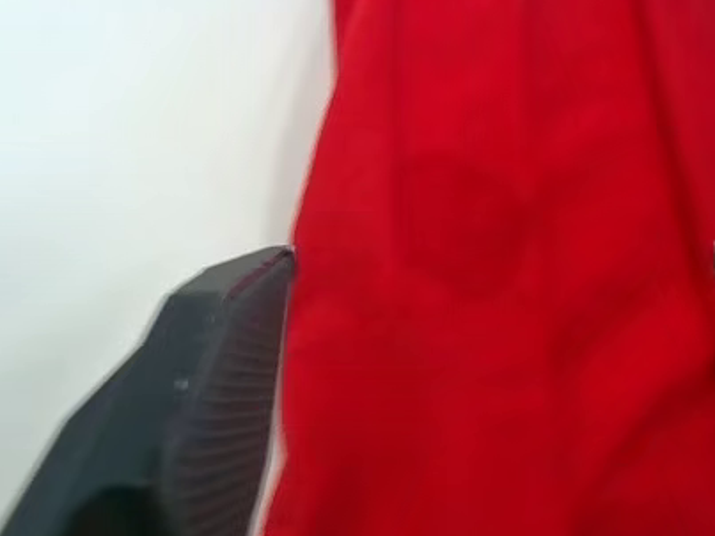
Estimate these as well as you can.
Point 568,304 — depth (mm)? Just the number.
179
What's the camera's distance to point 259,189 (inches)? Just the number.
8
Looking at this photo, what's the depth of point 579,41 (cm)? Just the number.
22
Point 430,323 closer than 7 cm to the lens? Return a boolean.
false
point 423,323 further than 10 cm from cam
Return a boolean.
true
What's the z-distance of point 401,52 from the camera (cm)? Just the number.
22
